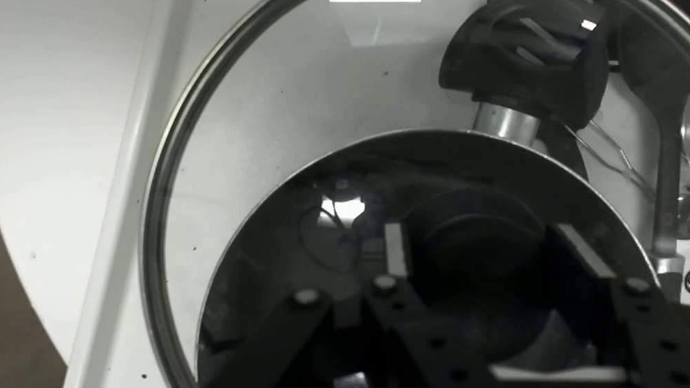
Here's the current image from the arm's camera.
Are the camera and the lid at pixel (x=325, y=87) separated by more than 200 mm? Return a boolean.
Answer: True
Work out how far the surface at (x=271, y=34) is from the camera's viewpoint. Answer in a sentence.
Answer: That's 359 mm.
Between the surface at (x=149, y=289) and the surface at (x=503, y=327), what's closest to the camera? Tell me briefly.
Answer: Looks like the surface at (x=503, y=327).
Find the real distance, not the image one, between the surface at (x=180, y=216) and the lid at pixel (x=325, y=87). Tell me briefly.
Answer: About 137 mm.
